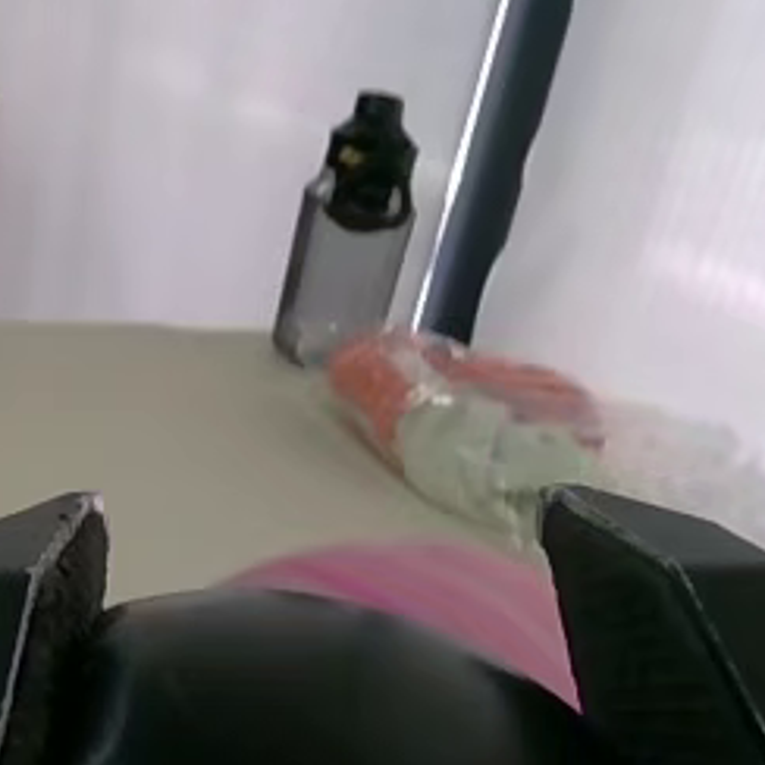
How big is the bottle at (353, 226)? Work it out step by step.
True size ≈ 20.8 cm
Opposite edges: (322, 362), (384, 96)
Apparent size = √((384 - 322)² + (362 - 96)²) = 273 px
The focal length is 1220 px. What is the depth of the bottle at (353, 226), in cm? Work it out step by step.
Depth = focal length · true size / apparent size = 1220 · 20.8 / 273 = 93.0 cm
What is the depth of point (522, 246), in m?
1.115
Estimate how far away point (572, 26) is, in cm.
105.9
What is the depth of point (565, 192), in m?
1.071
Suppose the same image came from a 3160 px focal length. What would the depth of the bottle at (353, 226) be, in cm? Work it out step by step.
Depth = focal length · true size / apparent size = 3160 · 20.8 / 273 = 240.8 cm
